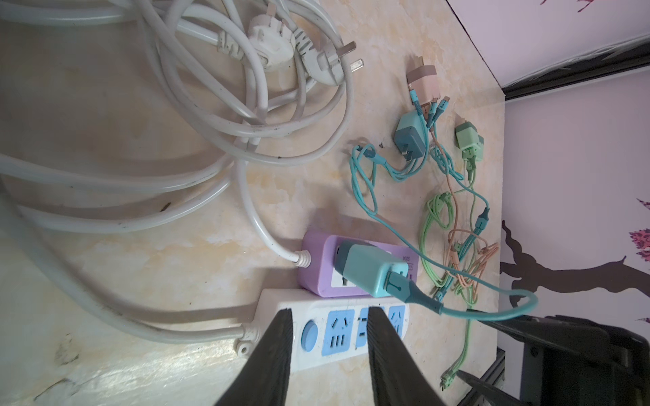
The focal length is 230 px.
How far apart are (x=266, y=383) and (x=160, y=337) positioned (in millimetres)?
113

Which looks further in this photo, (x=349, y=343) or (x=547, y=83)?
(x=547, y=83)

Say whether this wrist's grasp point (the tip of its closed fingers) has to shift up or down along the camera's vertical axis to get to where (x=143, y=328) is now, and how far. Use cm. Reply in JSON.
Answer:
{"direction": "down", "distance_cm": 2.1}

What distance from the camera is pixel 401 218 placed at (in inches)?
12.47

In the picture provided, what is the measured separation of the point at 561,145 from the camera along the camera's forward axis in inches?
24.56

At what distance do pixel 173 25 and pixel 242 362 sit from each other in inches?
8.46

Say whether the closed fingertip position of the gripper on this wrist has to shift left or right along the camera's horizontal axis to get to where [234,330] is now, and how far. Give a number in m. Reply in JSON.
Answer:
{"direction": "left", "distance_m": 0.065}

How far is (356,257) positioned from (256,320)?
88 mm

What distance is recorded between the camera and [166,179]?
132 millimetres

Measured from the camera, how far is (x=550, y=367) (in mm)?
184

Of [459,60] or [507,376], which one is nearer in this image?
[459,60]

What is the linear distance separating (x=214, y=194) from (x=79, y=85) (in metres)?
0.082

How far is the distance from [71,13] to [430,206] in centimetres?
40.0

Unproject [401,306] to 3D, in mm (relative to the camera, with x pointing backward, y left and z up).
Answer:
(-265, -85, -124)

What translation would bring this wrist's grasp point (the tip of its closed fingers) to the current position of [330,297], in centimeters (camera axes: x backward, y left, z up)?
(-10.5, -0.3, -3.5)

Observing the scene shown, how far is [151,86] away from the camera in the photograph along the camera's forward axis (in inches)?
5.41

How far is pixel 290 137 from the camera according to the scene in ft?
0.658

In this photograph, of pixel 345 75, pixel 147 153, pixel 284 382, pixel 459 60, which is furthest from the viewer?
pixel 459 60

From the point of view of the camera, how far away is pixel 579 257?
0.575m

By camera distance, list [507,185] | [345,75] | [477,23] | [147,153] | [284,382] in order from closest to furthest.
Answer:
[284,382] < [147,153] < [345,75] < [477,23] < [507,185]

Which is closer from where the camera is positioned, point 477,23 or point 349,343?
point 349,343

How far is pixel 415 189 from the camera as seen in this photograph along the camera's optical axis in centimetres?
34.0

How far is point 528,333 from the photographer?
167 mm

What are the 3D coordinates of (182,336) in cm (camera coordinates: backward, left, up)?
(-14.1, 9.1, -8.3)

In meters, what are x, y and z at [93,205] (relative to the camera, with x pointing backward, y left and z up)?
(-0.122, 0.126, -0.006)

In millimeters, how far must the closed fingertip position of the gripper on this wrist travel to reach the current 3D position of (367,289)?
78

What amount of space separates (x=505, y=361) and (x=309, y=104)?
87.6cm
